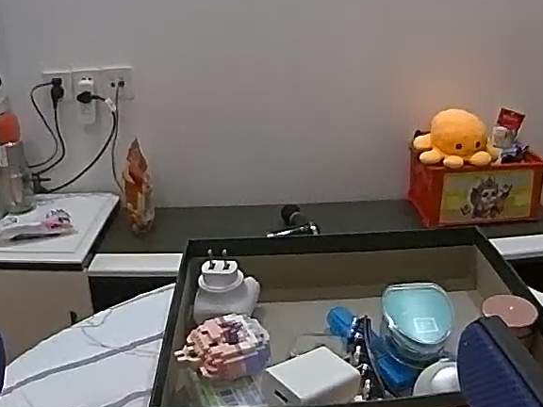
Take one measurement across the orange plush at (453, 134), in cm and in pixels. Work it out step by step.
True size ≈ 14.0 cm
Edges: (453, 108), (455, 167)
Apparent size = √((455 - 453)² + (167 - 108)²) = 59 px
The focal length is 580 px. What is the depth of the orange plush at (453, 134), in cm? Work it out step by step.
Distance from the camera = focal length × true size / apparent size = 580 × 14.0 / 59 = 137.6 cm
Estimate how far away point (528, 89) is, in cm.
145.9
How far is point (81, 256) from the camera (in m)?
1.239
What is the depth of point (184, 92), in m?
1.497
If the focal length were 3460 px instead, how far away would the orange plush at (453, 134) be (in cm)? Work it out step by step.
Distance from the camera = focal length × true size / apparent size = 3460 × 14.0 / 59 = 821.0 cm
